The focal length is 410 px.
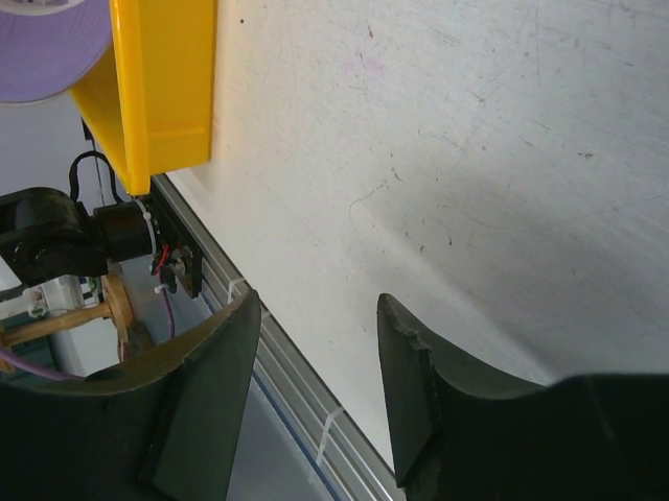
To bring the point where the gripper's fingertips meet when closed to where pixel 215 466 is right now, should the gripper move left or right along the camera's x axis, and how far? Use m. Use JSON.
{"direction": "left", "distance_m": 0.022}

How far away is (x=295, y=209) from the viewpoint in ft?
0.794

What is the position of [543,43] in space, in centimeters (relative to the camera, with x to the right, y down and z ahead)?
(5.9, -6.1, 11.5)

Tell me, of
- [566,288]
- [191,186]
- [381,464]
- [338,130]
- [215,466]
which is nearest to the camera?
[215,466]

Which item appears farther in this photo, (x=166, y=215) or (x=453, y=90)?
(x=166, y=215)

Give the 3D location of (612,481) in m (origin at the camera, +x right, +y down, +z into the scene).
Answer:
(0.022, 0.018, 0.032)

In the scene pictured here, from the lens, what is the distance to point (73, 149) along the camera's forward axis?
0.662 m

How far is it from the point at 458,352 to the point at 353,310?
0.132 metres

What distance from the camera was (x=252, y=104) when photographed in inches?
9.81

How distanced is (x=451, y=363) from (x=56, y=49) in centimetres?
35.7

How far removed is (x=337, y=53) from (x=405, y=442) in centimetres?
16.0

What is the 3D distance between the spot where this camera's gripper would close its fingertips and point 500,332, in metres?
0.069

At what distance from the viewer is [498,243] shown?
14.4 centimetres

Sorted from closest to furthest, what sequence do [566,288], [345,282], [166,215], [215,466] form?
[215,466] < [566,288] < [345,282] < [166,215]

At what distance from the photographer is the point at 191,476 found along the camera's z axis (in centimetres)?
8.0

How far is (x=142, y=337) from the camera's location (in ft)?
2.420

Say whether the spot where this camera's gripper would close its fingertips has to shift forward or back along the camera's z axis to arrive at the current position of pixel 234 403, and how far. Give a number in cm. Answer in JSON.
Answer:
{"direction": "back", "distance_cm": 3.7}

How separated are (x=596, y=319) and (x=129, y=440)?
0.128m

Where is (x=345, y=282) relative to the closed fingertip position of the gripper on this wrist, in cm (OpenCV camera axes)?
(1.2, -0.3, 7.3)

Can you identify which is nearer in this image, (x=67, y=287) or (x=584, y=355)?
(x=584, y=355)

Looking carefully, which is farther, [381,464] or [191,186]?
[191,186]

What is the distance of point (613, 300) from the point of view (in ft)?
0.389

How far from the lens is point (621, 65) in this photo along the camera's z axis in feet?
0.337

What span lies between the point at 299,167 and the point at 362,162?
5.2 centimetres

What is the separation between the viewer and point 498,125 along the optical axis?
13.2 cm

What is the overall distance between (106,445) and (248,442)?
0.434 m

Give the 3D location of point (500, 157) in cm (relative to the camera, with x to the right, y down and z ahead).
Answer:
(5.5, -3.3, 13.4)
